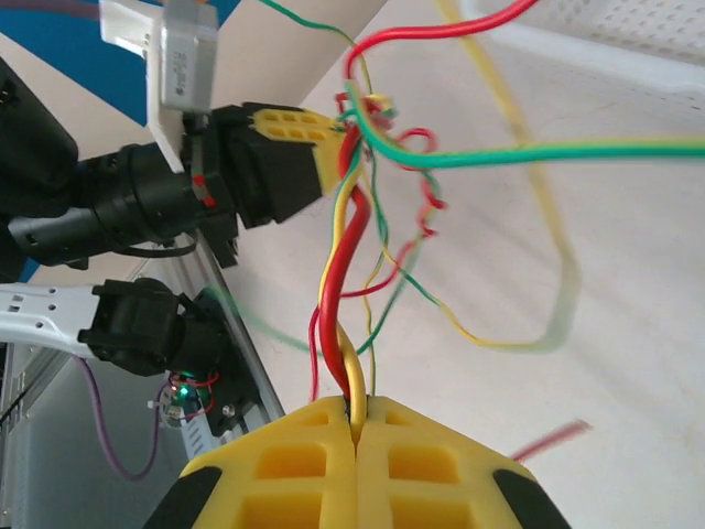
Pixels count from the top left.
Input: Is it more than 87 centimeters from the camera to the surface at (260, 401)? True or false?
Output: false
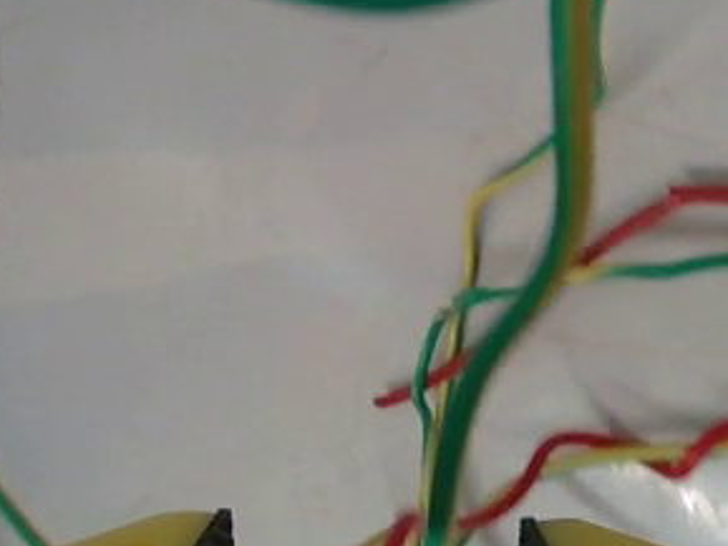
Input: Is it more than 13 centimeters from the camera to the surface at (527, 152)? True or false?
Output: true
